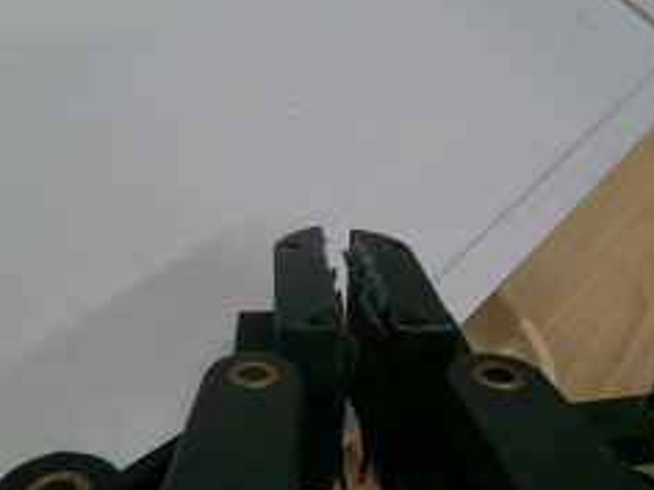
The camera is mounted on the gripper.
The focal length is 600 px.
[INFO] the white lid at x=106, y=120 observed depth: 122 mm
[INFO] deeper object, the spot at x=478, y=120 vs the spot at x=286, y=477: the spot at x=478, y=120
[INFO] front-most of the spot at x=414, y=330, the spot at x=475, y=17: the spot at x=414, y=330
